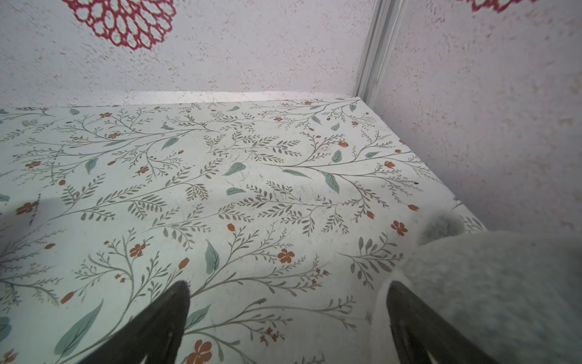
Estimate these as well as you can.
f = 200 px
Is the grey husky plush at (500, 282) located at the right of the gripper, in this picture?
yes

